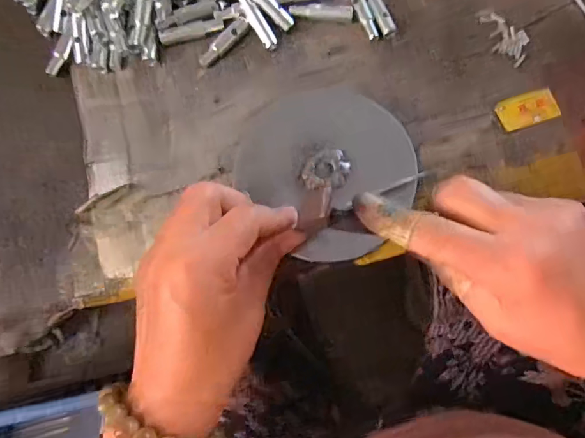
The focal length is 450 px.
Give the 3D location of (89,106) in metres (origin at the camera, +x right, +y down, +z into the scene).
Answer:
(-0.154, -0.087, 0.359)

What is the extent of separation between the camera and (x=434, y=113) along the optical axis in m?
0.330

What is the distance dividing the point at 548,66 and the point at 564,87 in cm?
2.1

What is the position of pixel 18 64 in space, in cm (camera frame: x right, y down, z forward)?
(-21.6, -12.3, 37.7)

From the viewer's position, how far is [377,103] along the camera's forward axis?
32.8 centimetres

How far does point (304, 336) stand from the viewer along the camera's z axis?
453 millimetres

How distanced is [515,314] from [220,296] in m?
0.152

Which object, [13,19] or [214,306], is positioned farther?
[13,19]

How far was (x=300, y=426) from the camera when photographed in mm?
426

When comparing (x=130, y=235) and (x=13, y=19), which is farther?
(x=13, y=19)

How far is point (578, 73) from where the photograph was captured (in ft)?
1.088

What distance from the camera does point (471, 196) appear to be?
0.744 ft

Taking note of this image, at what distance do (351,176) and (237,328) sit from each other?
0.430ft

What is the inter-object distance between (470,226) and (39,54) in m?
0.359

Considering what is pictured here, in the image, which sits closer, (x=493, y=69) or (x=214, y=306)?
(x=214, y=306)

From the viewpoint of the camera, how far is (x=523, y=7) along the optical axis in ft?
1.134

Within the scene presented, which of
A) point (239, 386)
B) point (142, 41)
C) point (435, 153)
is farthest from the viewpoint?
point (239, 386)

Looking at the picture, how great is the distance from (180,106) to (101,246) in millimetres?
117

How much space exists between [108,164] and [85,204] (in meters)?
0.034

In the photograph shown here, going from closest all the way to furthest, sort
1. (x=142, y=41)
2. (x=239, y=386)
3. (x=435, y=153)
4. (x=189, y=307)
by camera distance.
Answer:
(x=189, y=307) → (x=435, y=153) → (x=142, y=41) → (x=239, y=386)

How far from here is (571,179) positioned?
31.0 cm

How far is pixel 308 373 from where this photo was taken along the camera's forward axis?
1.452 ft

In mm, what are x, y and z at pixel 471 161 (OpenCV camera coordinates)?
(131, -42, 318)
